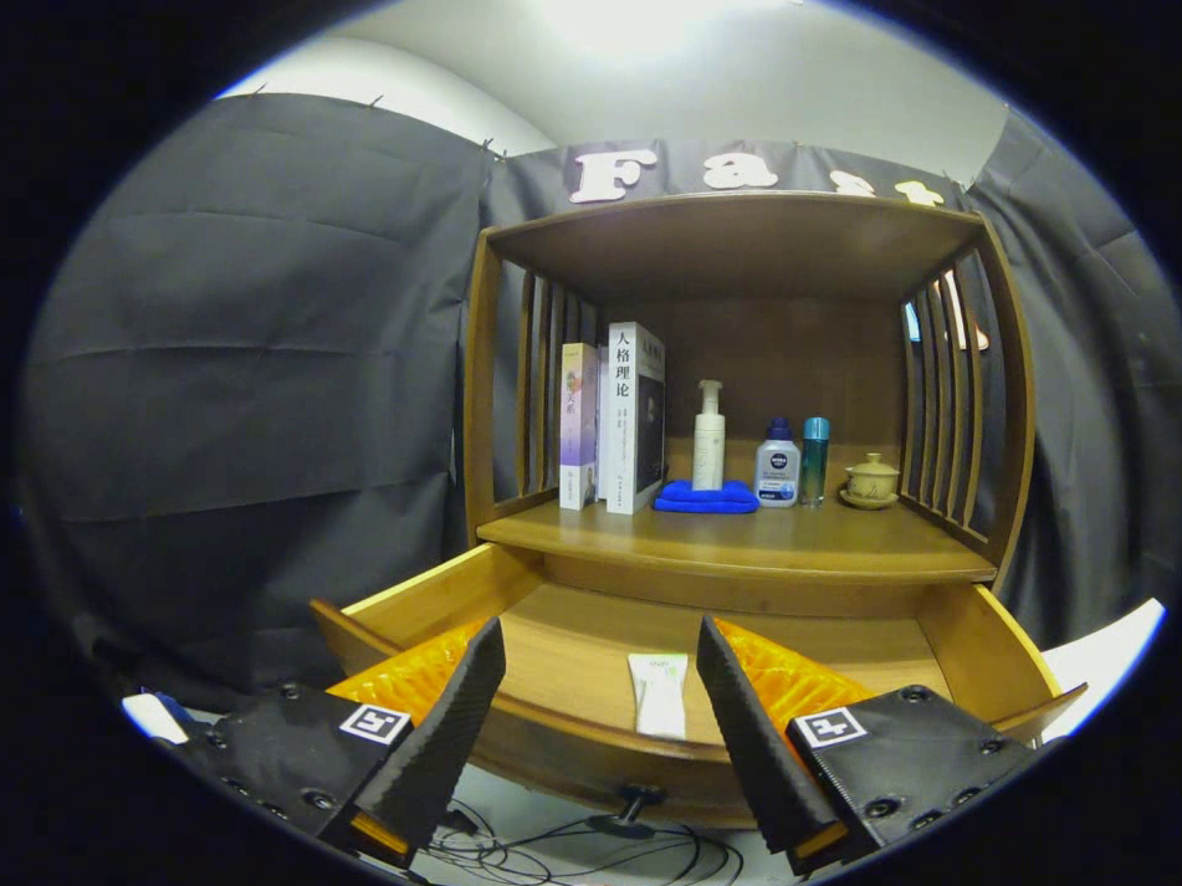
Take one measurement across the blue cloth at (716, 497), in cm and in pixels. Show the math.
Real size ≈ 12.7 cm
Endpoints: (658, 496), (756, 498)
Apparent size = √((756 - 658)² + (498 - 496)²) = 98 px
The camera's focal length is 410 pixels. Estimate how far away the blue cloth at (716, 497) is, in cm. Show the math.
Depth = focal length × real size / apparent size = 410 × 12.7 / 98 = 53.1 cm
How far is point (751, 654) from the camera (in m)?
0.11
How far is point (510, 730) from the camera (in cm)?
15.0
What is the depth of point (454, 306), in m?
0.96
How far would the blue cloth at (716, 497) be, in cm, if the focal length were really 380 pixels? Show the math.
Depth = focal length × real size / apparent size = 380 × 12.7 / 98 = 49.2 cm
